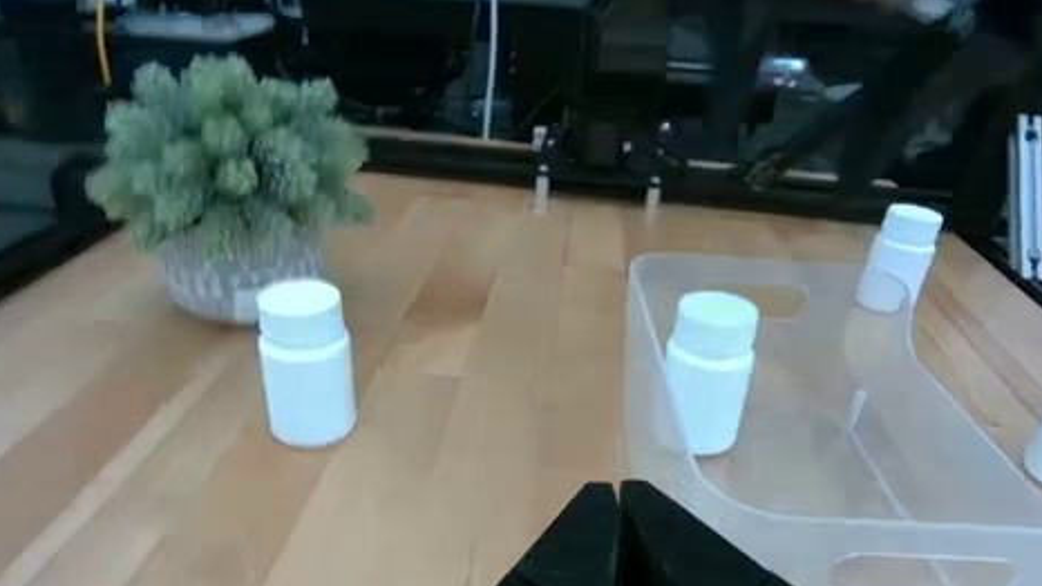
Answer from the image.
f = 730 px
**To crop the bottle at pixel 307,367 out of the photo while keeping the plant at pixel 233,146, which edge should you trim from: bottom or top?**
bottom

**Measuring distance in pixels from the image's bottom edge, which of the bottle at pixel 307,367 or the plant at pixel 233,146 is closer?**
the bottle

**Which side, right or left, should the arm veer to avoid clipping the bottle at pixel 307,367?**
right

